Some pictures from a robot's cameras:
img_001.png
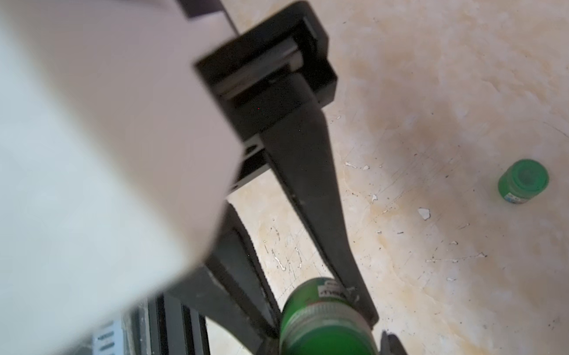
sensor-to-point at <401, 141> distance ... 33.7 centimeters
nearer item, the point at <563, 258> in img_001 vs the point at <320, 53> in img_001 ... The point at <320, 53> in img_001
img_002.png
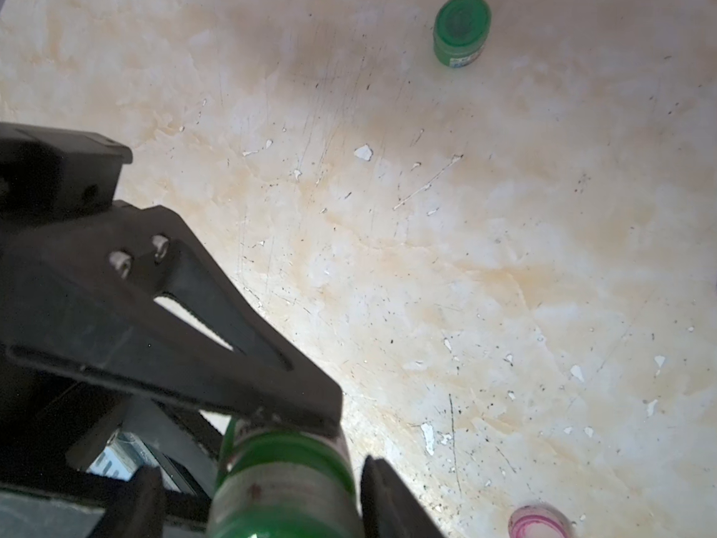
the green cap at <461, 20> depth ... 28.7 centimeters
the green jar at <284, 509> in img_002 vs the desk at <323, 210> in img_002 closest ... The green jar
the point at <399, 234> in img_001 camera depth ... 30.0 centimeters
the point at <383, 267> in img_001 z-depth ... 29.3 centimeters
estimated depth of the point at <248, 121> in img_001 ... 8.9 centimeters
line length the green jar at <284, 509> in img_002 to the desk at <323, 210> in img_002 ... 27.8 centimeters
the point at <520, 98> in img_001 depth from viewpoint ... 31.2 centimeters
